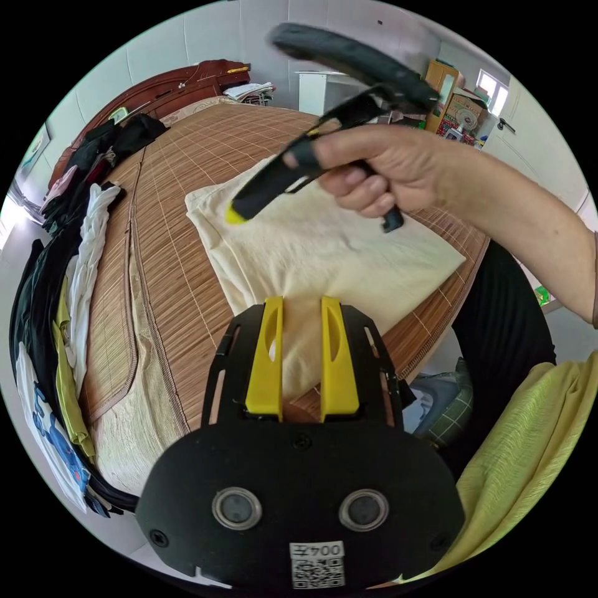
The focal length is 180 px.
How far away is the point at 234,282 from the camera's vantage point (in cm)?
27.1

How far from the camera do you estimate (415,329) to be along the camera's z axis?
0.756 ft

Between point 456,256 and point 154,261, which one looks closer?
point 456,256

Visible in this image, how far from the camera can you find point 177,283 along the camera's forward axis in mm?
302

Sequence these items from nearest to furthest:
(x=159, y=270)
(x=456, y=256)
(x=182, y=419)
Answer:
1. (x=182, y=419)
2. (x=456, y=256)
3. (x=159, y=270)

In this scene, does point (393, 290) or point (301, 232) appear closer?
point (393, 290)

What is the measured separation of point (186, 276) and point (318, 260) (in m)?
0.26

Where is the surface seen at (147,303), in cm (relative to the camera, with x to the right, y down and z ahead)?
(-32.3, -0.3, 28.7)

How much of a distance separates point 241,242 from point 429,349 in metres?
0.37

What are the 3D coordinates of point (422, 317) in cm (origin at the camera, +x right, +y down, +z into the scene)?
(18.7, 2.0, 23.5)

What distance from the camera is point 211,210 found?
33.9cm

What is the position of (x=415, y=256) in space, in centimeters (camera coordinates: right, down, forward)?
(19.2, -8.1, 25.4)

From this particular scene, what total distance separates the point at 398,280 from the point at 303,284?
5.70 inches

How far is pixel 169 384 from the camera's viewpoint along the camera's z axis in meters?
0.22

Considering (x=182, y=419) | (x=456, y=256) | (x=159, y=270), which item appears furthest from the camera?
(x=159, y=270)

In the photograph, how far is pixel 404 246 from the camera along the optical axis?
0.878 feet

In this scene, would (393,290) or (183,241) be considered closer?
(393,290)

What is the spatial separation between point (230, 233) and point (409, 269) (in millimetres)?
331

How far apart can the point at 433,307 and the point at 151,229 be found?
686mm

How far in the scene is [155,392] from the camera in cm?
20.9

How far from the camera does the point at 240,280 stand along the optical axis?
27.0 centimetres

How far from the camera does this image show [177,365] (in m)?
0.24

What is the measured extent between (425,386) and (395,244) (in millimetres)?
509
